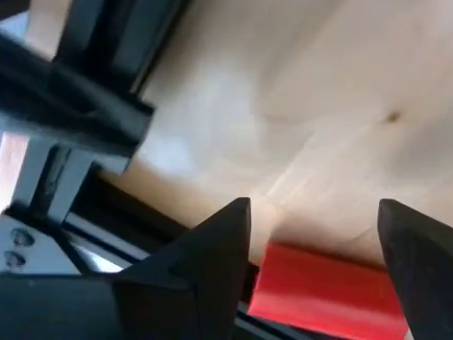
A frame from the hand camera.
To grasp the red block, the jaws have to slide right.
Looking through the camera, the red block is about 133 mm away.
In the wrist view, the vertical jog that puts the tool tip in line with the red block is 42 mm down.
